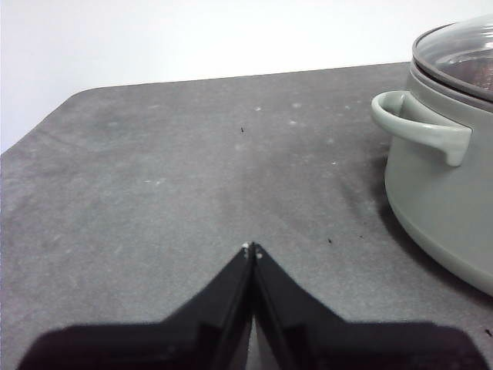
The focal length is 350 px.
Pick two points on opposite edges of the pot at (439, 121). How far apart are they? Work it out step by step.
Actual size ~ 17.4 cm
Opposite edges: (432, 31), (432, 256)
Apparent size = 256 - 31 = 225 px
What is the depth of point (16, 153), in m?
0.490
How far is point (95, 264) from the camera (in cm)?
29.7
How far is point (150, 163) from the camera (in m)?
0.439
